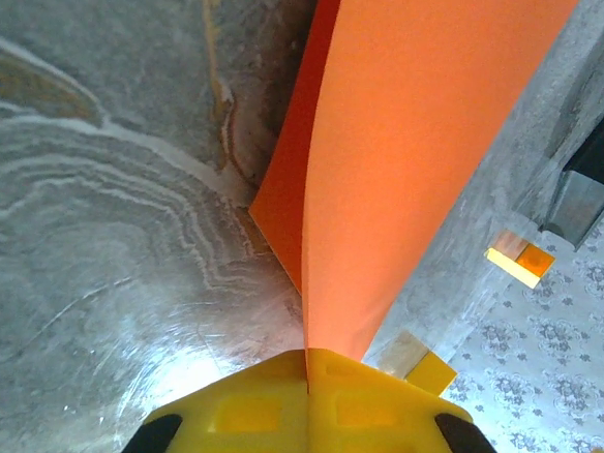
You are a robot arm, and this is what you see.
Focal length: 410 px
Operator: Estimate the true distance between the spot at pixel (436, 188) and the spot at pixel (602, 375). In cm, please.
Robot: 67.6
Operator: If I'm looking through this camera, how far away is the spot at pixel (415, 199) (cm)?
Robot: 13.0
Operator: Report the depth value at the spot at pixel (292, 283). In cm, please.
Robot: 10.6
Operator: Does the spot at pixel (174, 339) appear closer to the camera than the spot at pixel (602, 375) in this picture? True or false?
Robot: true
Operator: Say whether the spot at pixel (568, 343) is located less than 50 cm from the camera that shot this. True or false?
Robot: false
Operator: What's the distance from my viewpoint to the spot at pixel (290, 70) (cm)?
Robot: 6.3
